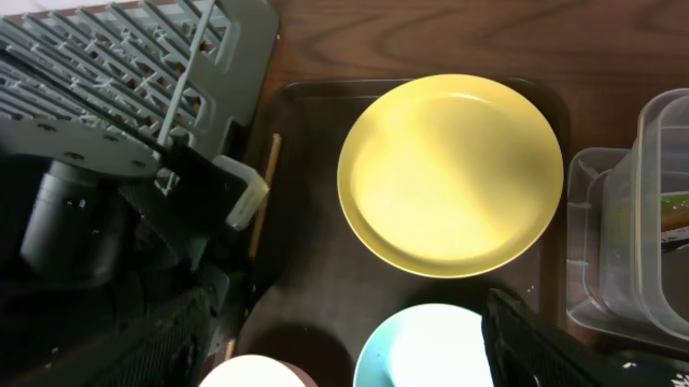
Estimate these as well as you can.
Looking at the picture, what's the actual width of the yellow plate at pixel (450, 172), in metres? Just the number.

0.185

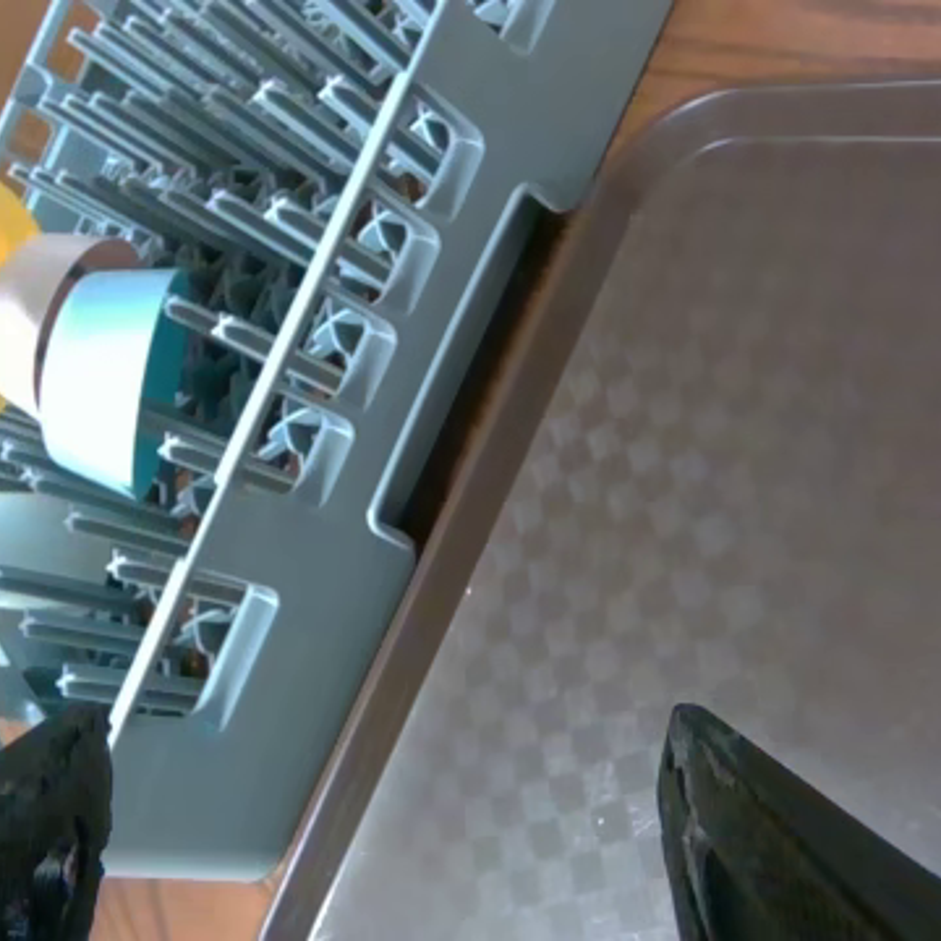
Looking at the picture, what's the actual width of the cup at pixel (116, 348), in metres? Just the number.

0.061

